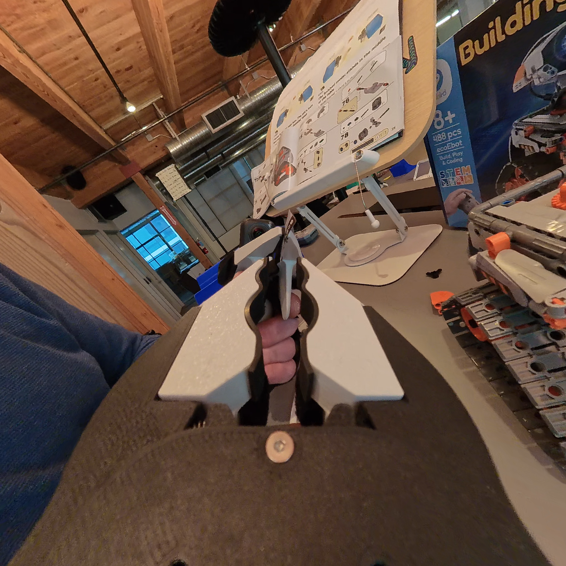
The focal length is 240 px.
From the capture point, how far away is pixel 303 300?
0.105 metres

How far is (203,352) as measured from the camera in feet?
0.245

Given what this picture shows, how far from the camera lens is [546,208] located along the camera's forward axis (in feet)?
0.434

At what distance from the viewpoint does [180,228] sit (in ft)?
16.375

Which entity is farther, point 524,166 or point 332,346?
point 524,166

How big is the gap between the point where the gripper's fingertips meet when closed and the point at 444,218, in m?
0.398

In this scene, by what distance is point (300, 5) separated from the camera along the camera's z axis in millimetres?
3705

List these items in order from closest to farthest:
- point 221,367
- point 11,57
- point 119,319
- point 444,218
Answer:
point 221,367 < point 444,218 < point 119,319 < point 11,57

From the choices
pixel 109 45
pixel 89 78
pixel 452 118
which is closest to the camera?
pixel 452 118

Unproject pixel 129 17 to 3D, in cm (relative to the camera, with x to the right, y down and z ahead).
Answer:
(-160.5, -276.8, 247.9)

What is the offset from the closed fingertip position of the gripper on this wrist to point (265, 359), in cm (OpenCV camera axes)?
(-1.7, 8.6, 6.8)

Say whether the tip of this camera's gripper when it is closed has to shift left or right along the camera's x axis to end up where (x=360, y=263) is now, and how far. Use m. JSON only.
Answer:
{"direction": "right", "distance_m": 0.142}

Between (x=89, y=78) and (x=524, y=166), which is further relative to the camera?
(x=89, y=78)

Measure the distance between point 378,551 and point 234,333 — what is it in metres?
0.060

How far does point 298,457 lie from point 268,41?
1395 mm

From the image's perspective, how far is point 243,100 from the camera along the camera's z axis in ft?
14.482

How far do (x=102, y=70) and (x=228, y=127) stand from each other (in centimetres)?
208.9

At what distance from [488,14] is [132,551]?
39.5cm

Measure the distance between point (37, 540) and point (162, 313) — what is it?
18.282 feet

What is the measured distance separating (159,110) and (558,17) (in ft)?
16.738

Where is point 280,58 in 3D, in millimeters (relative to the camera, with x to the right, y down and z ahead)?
(-12, -948, 1004)

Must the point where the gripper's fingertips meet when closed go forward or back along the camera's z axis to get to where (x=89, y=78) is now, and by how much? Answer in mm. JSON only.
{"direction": "forward", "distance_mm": 2689}

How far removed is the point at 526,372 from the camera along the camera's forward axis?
0.128 metres

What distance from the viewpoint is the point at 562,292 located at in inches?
4.05

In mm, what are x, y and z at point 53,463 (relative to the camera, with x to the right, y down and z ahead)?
(-189, 150, 196)

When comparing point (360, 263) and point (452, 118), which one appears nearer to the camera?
point (452, 118)

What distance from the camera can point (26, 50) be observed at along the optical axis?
7.128ft
